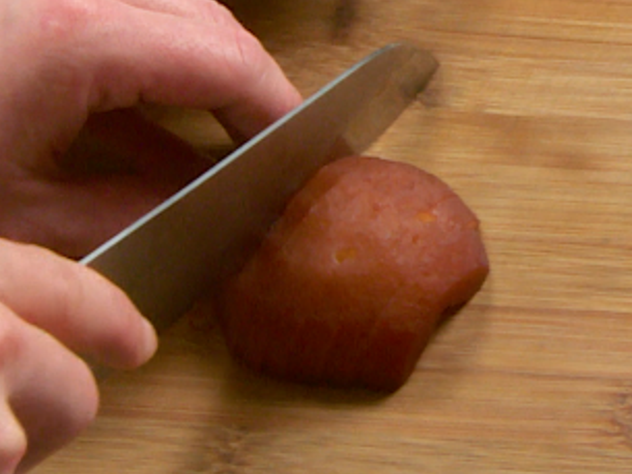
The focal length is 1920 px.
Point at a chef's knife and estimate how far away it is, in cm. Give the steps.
Location: (253, 187)
Endpoints: (125, 290), (423, 50)
Apparent span = √((423 - 125)² + (290 - 50)²) = 383 px
Actual span ≈ 11.5 cm
Distance = focal length × actual span / apparent span = 1920 × 11.5 / 383 = 57.7 cm
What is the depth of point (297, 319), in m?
0.571
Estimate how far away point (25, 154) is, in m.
0.567
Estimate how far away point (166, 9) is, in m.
0.573
